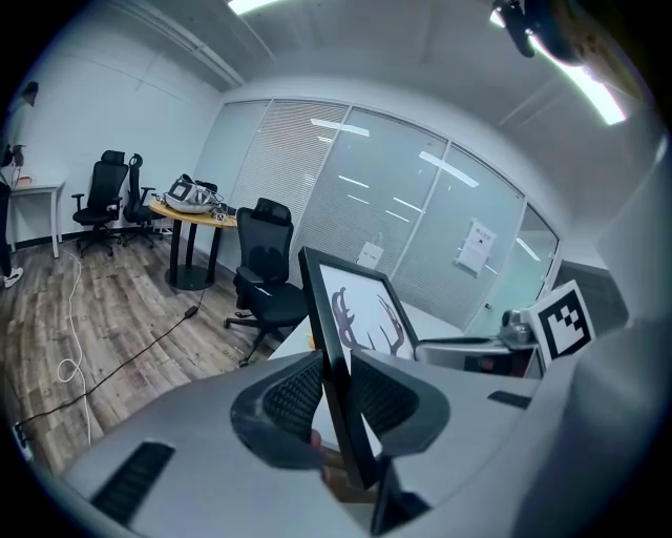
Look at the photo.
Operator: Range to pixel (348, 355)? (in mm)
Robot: It's 115 mm away.
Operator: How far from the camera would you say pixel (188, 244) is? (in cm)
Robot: Depth: 142 cm.
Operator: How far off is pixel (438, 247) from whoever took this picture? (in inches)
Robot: The depth is 53 in.
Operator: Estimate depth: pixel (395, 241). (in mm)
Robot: About 1416 mm.
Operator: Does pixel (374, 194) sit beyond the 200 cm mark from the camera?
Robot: no
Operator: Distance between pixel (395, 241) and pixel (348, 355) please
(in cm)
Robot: Close to 145 cm.
